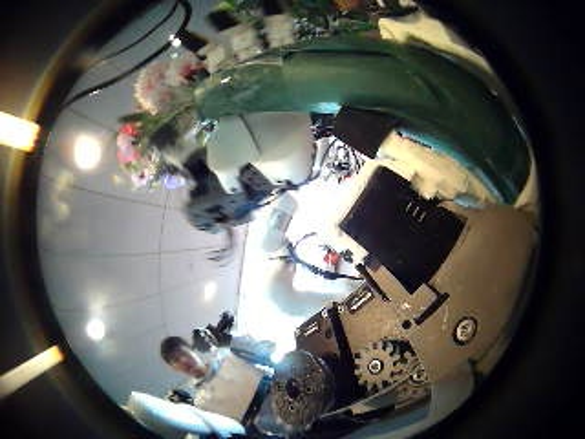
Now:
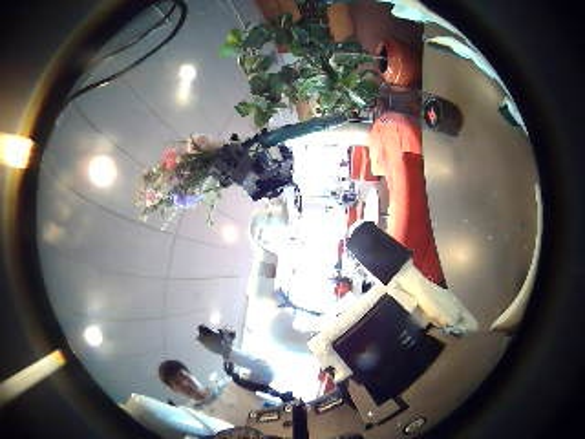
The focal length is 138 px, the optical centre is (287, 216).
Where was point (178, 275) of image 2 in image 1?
[170, 247]
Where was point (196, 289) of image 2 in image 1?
[189, 260]
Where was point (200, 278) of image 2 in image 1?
[192, 249]
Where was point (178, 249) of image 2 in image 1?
[168, 221]
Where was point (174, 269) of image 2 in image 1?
[166, 242]
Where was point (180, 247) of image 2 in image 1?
[170, 219]
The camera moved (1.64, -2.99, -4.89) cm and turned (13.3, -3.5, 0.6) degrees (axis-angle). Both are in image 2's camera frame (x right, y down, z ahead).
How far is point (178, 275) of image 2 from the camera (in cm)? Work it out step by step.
In image 1: (170, 247)
Lens distortion: too large to triangulate
Estimated depth ≈ 141.1 cm
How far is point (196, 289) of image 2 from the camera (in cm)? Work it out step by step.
In image 1: (189, 260)
Lens distortion: too large to triangulate
Estimated depth ≈ 167.2 cm
